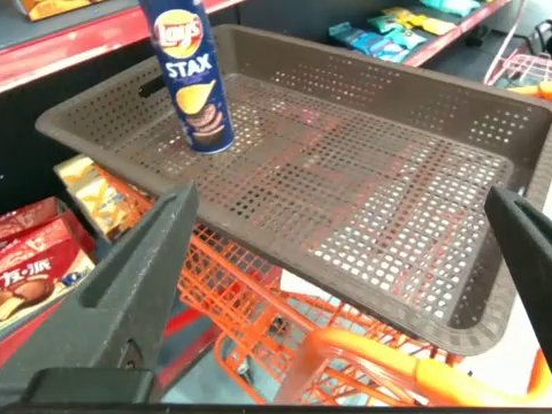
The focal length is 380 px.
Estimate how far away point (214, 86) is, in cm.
45.8
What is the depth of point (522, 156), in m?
0.47
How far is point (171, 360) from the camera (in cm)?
94.9
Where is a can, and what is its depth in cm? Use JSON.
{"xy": [183, 40], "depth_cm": 40.3}
